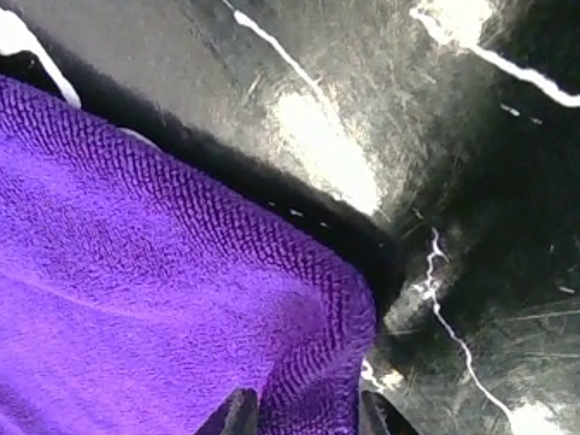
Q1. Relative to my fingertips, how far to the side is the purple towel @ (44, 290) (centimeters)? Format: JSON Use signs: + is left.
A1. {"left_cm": 7}

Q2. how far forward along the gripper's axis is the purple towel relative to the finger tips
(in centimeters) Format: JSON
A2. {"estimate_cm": 5}

